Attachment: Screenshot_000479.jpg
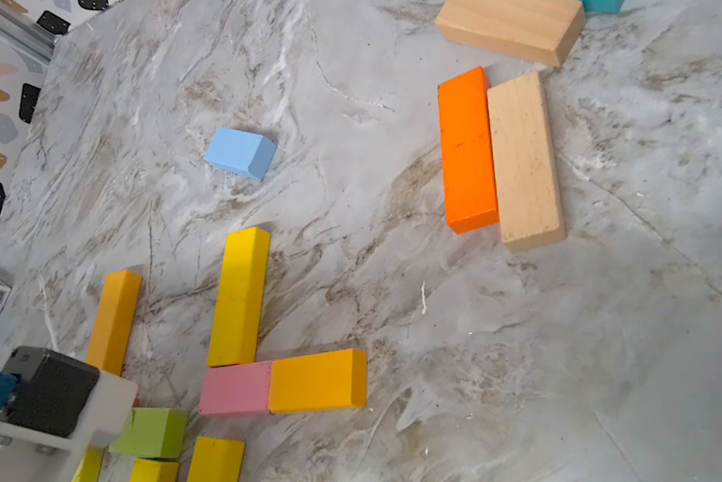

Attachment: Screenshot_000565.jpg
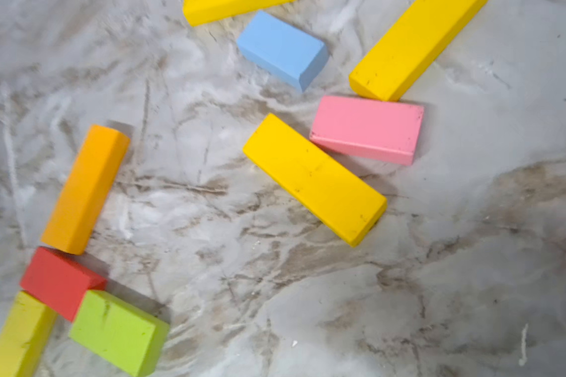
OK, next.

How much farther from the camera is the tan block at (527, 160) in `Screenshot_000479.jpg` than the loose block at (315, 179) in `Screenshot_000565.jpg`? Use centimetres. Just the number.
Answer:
5.1
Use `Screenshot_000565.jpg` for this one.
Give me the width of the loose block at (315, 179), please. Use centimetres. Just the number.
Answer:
3.0
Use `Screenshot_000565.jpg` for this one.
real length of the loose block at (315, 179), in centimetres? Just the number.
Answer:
9.1
